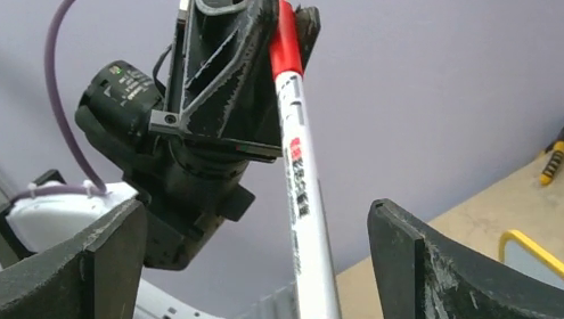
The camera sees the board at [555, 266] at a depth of 29 cm.
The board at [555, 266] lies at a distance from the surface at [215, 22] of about 24 cm.
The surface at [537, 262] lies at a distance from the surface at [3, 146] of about 72 cm.
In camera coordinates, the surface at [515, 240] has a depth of 33 cm.
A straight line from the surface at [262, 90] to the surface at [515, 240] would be 21 cm long.
